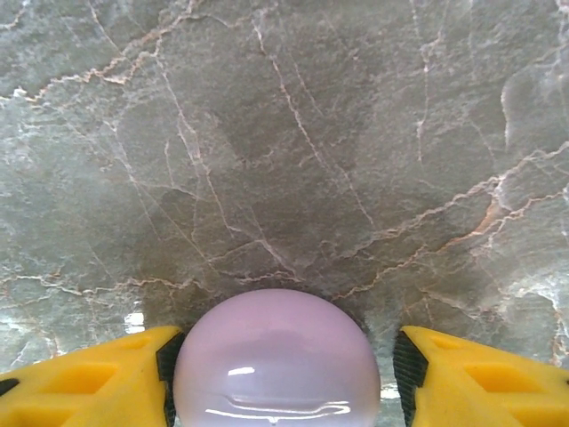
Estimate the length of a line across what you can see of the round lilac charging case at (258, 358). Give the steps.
True size ~ 4.6 cm
Endpoints: (178, 358), (373, 358)
Apparent size = 373 - 178 = 195 px
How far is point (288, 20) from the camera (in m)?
0.07
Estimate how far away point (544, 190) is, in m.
0.08
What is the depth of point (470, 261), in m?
0.08
